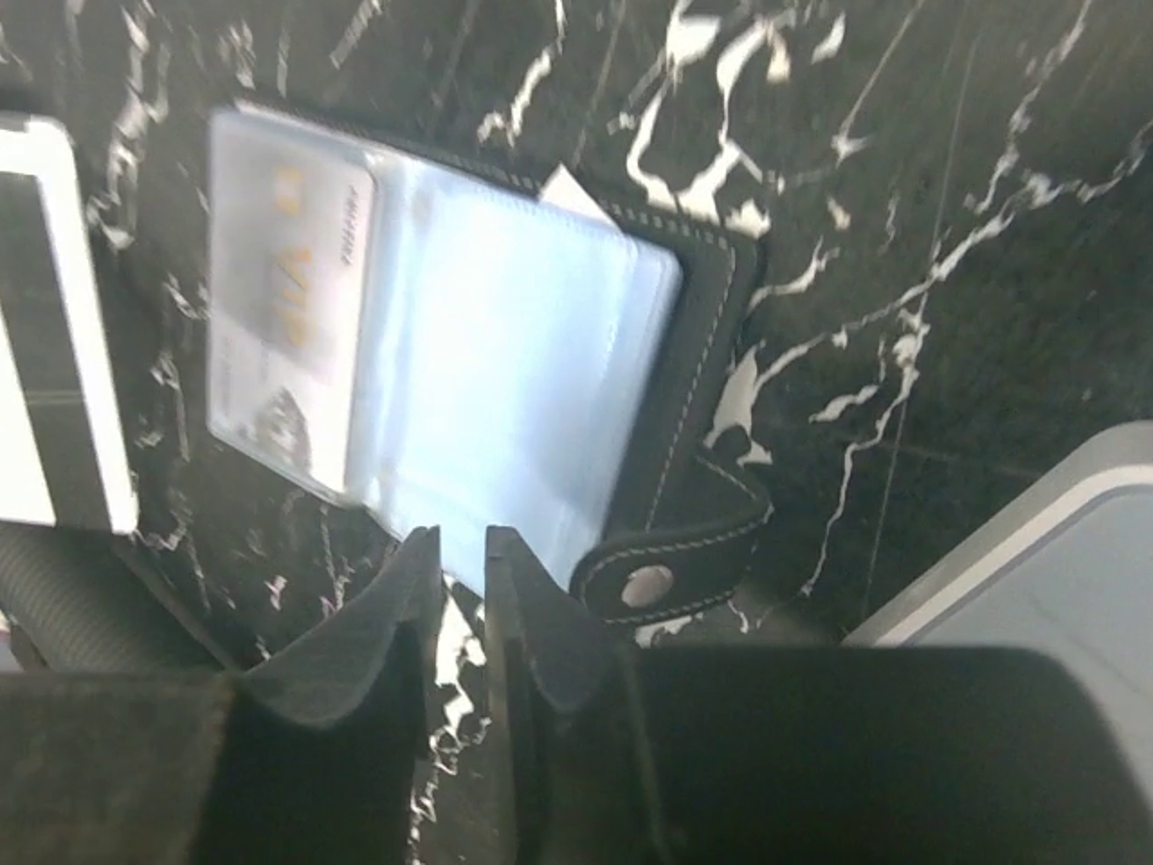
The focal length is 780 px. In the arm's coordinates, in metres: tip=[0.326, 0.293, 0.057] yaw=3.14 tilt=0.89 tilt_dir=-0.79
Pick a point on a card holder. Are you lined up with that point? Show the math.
Card holder: at (690, 505)
Spot straight below the gripper: (550, 497)
Gap right in the image ≈ 0.028 m
Gap up in the image ≈ 0.002 m
Image right, in the arm's axes = (cos(yaw), sin(yaw)) = (cos(3.14), sin(3.14)) = (-1.000, 0.002)
Image up, in the arm's axes = (-sin(yaw), cos(yaw)) = (-0.002, -1.000)
Move = gap right · image right + gap up · image up = 0.028 · (-1.000, 0.002) + 0.002 · (-0.002, -1.000) = (-0.028, -0.002) m
Target = tip + move = (0.326, 0.293) + (-0.028, -0.002) = (0.298, 0.291) m
Distance to move = √((-0.028)² + (-0.002)²) = 0.028 m
Lined up (within 0.02 m)? 0.028 ≥ 0.02, so no
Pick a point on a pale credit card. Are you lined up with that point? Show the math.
Pale credit card: at (292, 197)
Spot straight below the gripper: (550, 497)
Gap right in the image ≈ -0.074 m
Gap up in the image ≈ 0.063 m
Image right, in the arm's axes = (cos(yaw), sin(yaw)) = (cos(3.14), sin(3.14)) = (-1.000, 0.002)
Image up, in the arm's axes = (-sin(yaw), cos(yaw)) = (-0.002, -1.000)
Move = gap right · image right + gap up · image up = -0.074 · (-1.000, 0.002) + 0.063 · (-0.002, -1.000) = (0.074, -0.063) m
Target = tip + move = (0.326, 0.293) + (0.074, -0.063) = (0.400, 0.230) m
Distance to move = √(0.074² + (-0.063)²) = 0.097 m
Lined up (within 0.02 m)? 0.097 ≥ 0.02, so no
